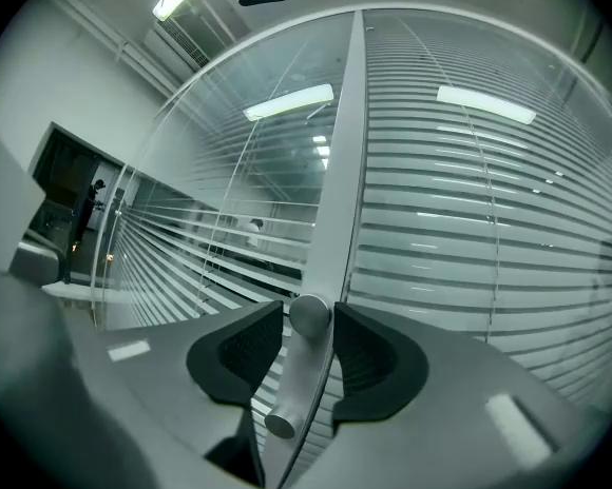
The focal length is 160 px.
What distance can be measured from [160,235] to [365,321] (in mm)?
486

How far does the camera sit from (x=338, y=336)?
0.306 feet

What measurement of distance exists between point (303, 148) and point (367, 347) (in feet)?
0.83

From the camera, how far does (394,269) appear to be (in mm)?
150

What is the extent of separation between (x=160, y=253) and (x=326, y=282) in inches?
16.56

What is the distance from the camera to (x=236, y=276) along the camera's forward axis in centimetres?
21.7

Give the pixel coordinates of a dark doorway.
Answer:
(65, 195)

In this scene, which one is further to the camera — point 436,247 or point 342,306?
point 436,247

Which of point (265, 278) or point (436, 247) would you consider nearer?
point (436, 247)

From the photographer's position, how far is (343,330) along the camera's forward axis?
88 millimetres

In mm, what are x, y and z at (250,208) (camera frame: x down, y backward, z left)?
(-56, -235, 86)

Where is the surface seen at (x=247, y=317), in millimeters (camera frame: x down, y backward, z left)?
(37, -74, 29)

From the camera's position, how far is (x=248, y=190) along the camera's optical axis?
0.805 feet

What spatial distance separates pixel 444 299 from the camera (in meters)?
0.13

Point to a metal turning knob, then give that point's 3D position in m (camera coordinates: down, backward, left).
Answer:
(309, 315), at (0.049, -0.105, -0.002)

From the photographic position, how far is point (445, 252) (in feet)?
0.44

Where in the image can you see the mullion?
[339,153]

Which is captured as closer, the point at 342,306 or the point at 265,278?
the point at 342,306

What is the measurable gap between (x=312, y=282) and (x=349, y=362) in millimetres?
64

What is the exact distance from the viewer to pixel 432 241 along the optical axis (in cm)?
14.1
